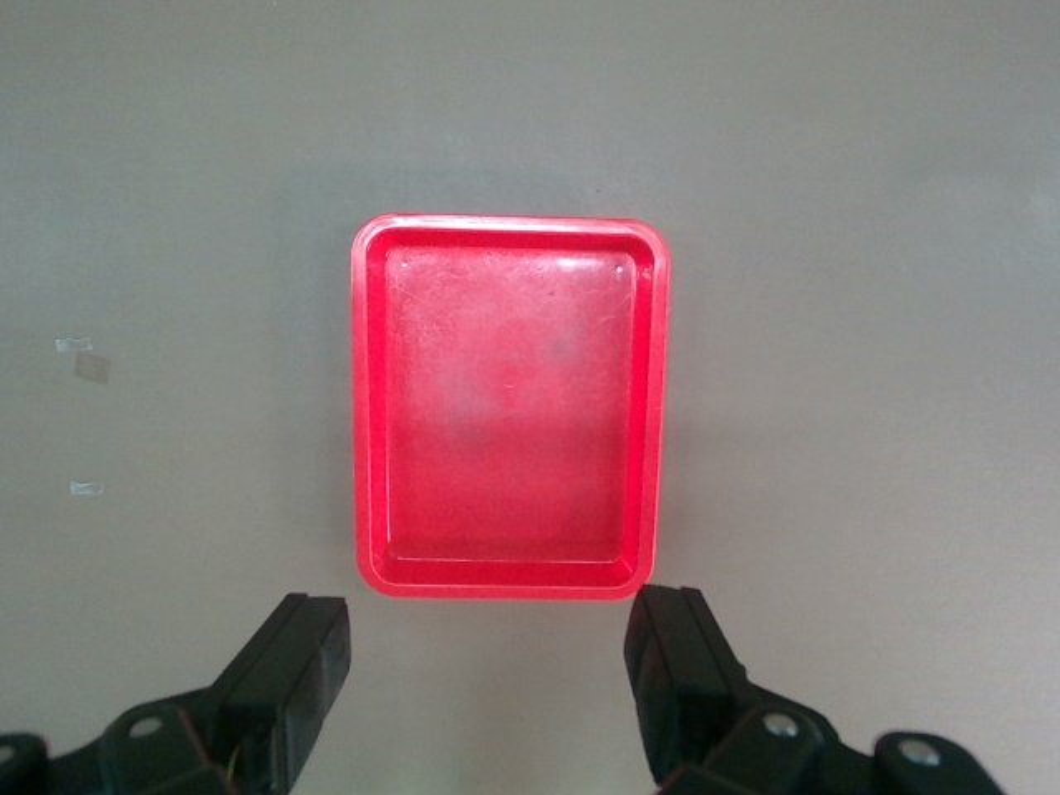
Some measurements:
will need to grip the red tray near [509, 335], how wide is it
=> 26.5 centimeters
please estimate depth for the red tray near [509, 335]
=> 56.8 centimeters
